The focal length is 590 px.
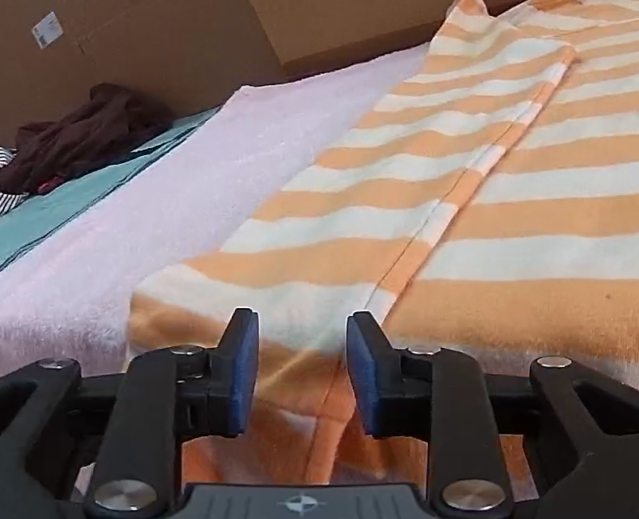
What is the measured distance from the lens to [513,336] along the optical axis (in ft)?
0.488

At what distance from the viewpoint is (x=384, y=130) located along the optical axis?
32.2 centimetres

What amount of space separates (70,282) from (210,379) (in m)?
0.263

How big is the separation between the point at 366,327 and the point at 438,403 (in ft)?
0.148

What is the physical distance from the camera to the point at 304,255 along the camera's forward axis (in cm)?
22.1

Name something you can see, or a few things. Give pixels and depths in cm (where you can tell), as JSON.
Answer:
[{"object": "teal cloth", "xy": [3, 250]}, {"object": "pink towel", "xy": [218, 170]}, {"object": "orange-and-white striped shirt", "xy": [617, 178], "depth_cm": 18.8}]

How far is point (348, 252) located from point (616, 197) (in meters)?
0.095

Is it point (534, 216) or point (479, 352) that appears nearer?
point (479, 352)

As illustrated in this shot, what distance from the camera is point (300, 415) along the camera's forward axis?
143 mm

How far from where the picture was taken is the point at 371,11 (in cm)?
56.1

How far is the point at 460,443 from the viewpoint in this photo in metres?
0.072

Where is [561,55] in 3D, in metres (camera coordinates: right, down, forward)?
(0.144, -0.116, 0.313)

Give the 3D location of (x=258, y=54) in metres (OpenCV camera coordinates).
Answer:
(-0.073, -0.246, 0.679)

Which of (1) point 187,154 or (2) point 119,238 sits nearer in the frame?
(2) point 119,238

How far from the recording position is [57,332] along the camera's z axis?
284mm

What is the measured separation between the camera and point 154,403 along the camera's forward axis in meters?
0.081

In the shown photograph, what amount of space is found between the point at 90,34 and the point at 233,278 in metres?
0.712

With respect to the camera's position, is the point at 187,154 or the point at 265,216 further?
the point at 187,154
